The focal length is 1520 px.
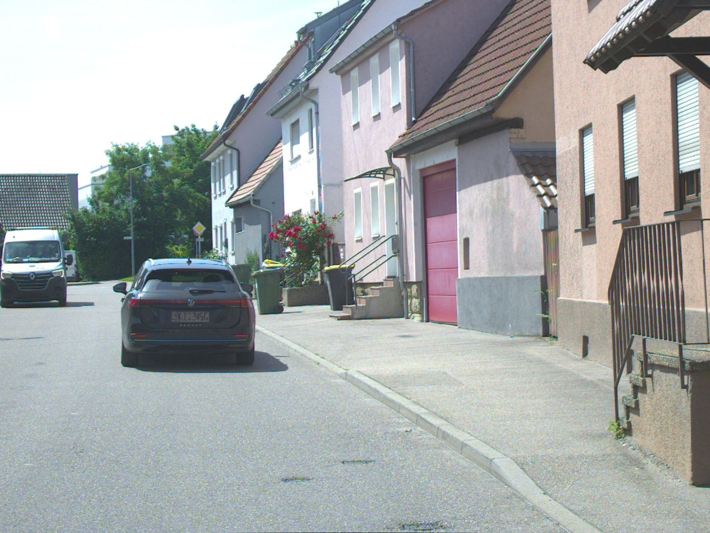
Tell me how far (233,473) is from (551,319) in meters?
13.0

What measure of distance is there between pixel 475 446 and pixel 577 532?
3.11 meters

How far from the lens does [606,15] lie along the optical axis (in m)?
17.3

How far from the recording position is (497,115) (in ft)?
78.8

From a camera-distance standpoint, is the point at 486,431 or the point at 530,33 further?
the point at 530,33

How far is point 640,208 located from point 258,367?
632cm

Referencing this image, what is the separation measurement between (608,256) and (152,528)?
1029 centimetres

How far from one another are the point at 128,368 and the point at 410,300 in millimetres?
12301

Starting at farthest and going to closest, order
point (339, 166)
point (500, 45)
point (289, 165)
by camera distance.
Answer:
point (289, 165) > point (339, 166) > point (500, 45)

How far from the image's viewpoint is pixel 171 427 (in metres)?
13.0

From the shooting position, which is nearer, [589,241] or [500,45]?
[589,241]

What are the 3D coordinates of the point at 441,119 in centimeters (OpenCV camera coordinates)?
(167, -281, 2938)

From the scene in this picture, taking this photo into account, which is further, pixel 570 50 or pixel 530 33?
pixel 530 33

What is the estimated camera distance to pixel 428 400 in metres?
14.1

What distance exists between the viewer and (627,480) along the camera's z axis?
9.32 metres

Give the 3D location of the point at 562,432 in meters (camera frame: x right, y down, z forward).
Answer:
(1.56, 1.24, 11.41)

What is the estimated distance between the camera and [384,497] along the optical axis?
9081mm

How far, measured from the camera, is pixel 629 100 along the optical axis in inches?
634

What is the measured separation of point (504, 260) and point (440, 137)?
3.39 meters

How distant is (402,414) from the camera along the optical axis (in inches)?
555

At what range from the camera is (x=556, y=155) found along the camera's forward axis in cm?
2406

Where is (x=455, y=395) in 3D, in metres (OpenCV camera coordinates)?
(0.96, 1.22, 14.56)

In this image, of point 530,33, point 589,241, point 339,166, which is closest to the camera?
point 589,241
